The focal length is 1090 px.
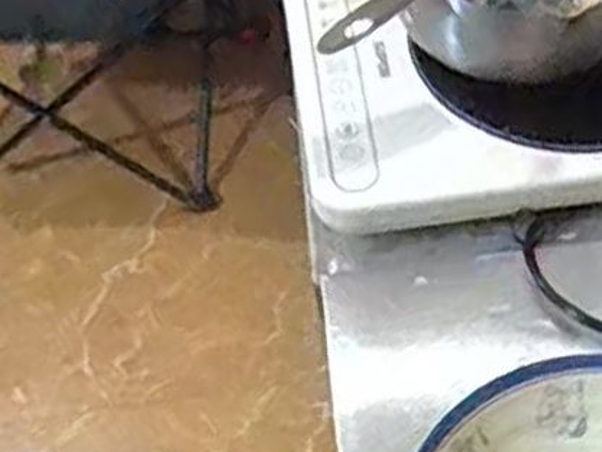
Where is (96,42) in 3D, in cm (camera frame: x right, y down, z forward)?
(-28.8, -26.0, 159.1)

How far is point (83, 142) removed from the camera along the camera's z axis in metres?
1.64

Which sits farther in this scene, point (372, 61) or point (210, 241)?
point (210, 241)

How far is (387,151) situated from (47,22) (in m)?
1.04

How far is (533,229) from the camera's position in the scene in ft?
2.15

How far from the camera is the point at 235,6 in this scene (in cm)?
162.5

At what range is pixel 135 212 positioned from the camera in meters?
1.57

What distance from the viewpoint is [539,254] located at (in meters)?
0.65

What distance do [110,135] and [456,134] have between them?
1.05m

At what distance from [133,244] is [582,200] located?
0.97 m

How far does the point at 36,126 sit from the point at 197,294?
361 mm

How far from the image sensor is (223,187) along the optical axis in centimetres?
160.2

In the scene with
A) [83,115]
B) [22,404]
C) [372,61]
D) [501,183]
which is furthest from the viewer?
[83,115]

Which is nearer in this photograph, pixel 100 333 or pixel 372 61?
pixel 372 61

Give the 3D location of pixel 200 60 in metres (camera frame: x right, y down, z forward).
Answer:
(-0.149, -0.248, 1.660)

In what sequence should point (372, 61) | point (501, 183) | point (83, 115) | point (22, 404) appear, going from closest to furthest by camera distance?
point (501, 183) < point (372, 61) < point (22, 404) < point (83, 115)

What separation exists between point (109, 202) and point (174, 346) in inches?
10.25

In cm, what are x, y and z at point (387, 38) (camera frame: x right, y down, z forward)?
(5.7, -12.4, 71.8)

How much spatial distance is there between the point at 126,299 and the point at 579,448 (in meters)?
1.03

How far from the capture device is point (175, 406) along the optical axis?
4.626 ft

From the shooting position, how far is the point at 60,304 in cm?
148.0

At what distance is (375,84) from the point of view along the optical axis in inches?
27.41

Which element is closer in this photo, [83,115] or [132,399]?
[132,399]
